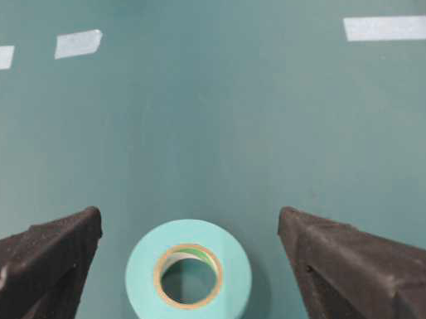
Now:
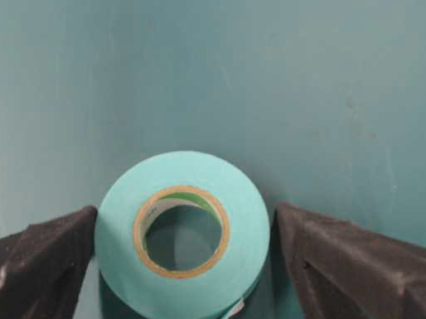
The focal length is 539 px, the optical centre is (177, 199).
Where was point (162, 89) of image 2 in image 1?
[175, 174]
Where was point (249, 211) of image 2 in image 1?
[236, 263]
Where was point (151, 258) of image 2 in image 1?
[166, 294]
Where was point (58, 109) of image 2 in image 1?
[97, 185]
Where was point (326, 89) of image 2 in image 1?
[293, 179]
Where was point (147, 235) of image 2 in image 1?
[163, 278]
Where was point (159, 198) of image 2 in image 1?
[172, 252]
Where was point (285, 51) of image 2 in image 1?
[264, 151]
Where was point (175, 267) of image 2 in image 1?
[183, 301]
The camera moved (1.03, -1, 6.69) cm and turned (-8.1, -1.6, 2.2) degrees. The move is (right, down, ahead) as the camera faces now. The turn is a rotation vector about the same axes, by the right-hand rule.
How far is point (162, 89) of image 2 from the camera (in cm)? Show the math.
In image 1: (175, 174)
Lens distortion: small
With the camera's turn undone = (175, 174) rotated by (8.1, 1.6, -2.2) degrees = (188, 96)
Disparity in x = 188 - 162 = 26 px
Pixels from centre = 188 - 177 = 11 px
Depth = (focal length * move right - pixels from centre * move ahead) / disparity = (539 * 1.03 - 11 * 6.69) / 26 = (555.17 - 73.59) / 26 = 481.58 / 26 = 18.5 cm
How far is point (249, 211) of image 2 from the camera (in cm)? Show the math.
In image 1: (236, 263)
Lens distortion: small
With the camera's turn undone = (236, 263) rotated by (8.1, 1.6, -2.2) degrees = (252, 184)
Disparity in y = 184 - 211 = -27 px
Pixels from centre = 184 - 199 = -15 px
Depth = (focal length * move down - pixels from centre * move ahead) / disparity = (539 * (-1) - (-15) * 6.69) / (-27) = (-539 - (-100.35)) / (-27) = -438.65 / (-27) = 16.2 cm
